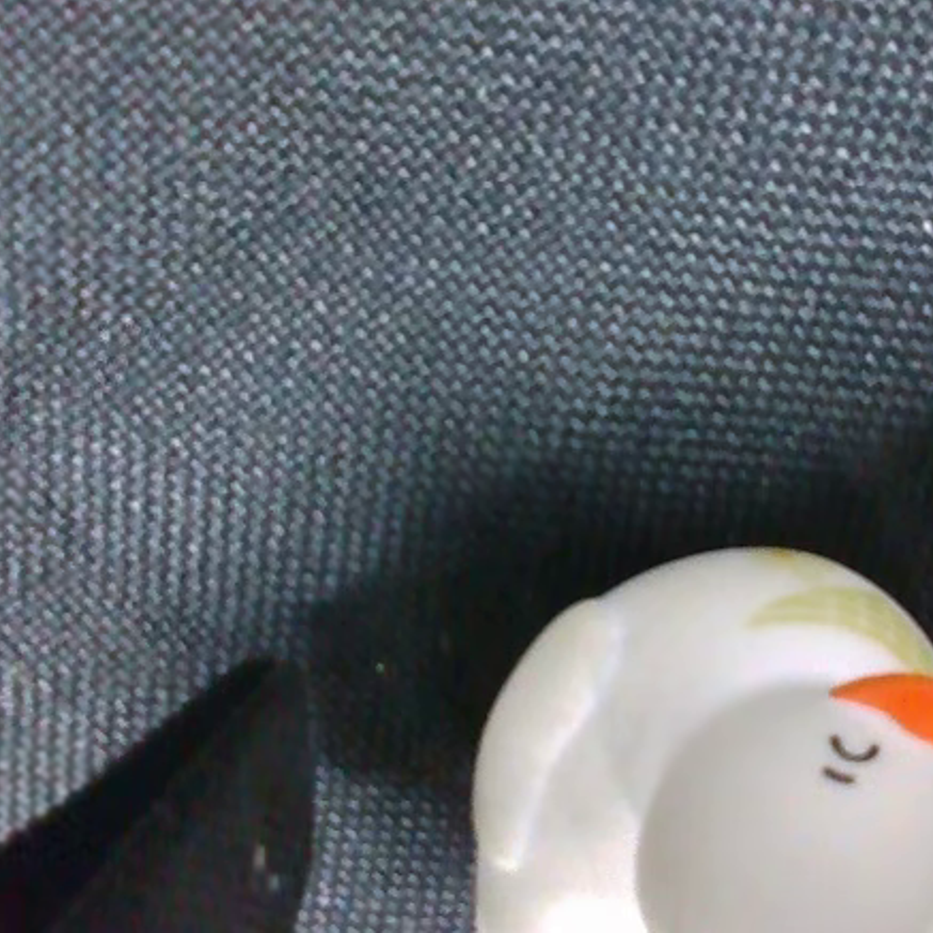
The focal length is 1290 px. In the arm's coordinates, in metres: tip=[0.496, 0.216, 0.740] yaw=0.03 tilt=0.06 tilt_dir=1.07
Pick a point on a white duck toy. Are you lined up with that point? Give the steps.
White duck toy: pixel (714, 763)
Where the gripper would land: (688, 744)
Offset right in the picture ≈ 0.001 m
Offset up in the picture ≈ 0.011 m
Picture right, in the arm's axes = (cos(yaw), sin(yaw)) = (cos(0.03), sin(0.03)) = (1.000, 0.030)
Picture up, in the arm's axes = (-sin(yaw), cos(yaw)) = (-0.030, 1.000)
Move = offset right · picture right + offset up · picture up = 0.001 · (1.000, 0.030) + 0.011 · (-0.030, 1.000) = (0.001, 0.011) m
Goal = tip + move = (0.496, 0.216) + (0.001, 0.011) = (0.497, 0.227) m
Length of the move = √(0.001² + 0.011²) = 0.011 m
Lined up (within 0.02 m)? 0.011 < 0.02, so yes
